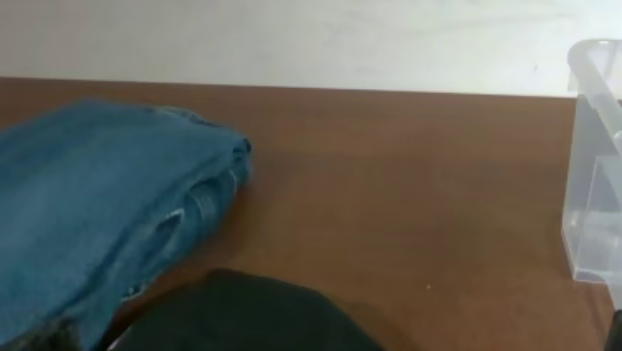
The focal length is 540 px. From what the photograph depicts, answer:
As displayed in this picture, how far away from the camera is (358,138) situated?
0.528 meters

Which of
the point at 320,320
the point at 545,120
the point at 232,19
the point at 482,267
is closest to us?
the point at 320,320

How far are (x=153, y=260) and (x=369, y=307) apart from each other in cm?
13.4

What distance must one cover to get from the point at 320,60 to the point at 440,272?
334 millimetres

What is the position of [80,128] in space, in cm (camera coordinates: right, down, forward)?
(-18.2, -3.8, 43.8)

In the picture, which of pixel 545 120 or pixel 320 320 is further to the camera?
pixel 545 120

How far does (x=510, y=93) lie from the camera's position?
600mm

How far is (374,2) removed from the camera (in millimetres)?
570

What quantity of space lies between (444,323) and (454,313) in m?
0.011

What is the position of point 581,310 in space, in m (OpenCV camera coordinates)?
(0.168, 0.084, 0.324)

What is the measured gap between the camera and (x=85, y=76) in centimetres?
68.0

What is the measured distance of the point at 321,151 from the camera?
1.664ft

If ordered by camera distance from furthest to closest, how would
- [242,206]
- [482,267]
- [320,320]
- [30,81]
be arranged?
1. [30,81]
2. [242,206]
3. [482,267]
4. [320,320]

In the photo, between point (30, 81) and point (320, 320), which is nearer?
point (320, 320)

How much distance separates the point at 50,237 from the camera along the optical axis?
31.1 cm

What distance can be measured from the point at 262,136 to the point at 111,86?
0.785 ft

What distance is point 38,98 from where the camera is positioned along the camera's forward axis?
640 mm

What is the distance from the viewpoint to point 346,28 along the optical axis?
590mm

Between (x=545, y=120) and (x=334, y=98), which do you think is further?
(x=334, y=98)

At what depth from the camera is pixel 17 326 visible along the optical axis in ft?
0.871

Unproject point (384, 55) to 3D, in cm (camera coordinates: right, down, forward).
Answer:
(8.4, -13.6, 60.0)

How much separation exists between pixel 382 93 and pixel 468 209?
23.8 cm

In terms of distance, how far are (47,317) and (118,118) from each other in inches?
8.49
